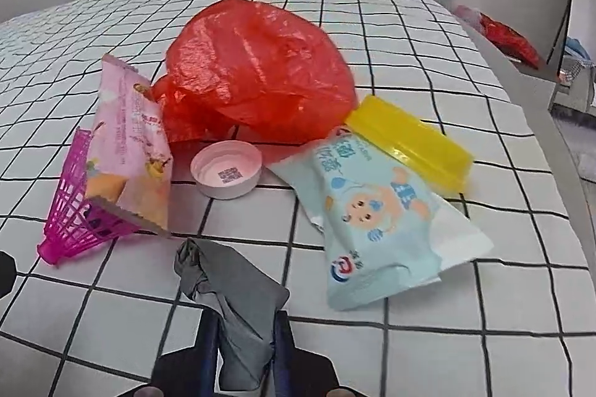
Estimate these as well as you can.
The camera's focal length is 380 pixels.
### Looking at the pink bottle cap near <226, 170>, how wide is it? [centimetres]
4.0 cm

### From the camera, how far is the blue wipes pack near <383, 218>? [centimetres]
14.6 cm

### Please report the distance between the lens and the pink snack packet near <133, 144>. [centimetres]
16.5 cm

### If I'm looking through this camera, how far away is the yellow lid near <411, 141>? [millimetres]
156 mm

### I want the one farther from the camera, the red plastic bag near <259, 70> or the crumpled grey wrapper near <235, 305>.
the red plastic bag

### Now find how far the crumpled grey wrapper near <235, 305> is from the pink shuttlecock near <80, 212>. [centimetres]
10.7 cm

